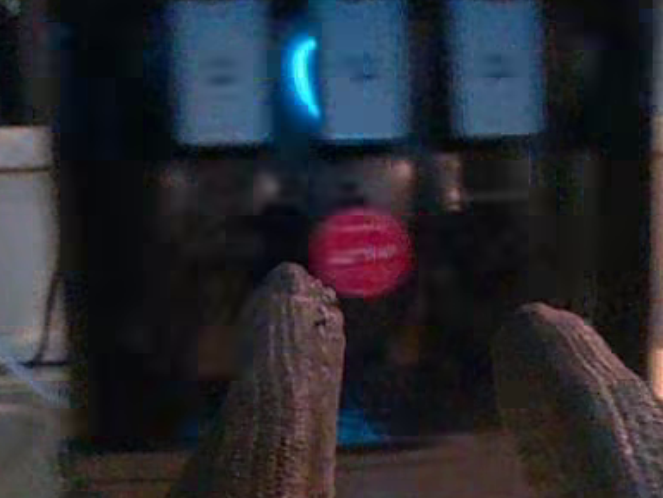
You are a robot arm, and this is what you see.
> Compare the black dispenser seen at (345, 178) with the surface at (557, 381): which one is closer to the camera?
the surface at (557, 381)
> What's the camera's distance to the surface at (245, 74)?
0.342 m
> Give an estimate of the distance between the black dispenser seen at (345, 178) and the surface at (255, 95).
0.059 m
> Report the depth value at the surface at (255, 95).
0.344 m
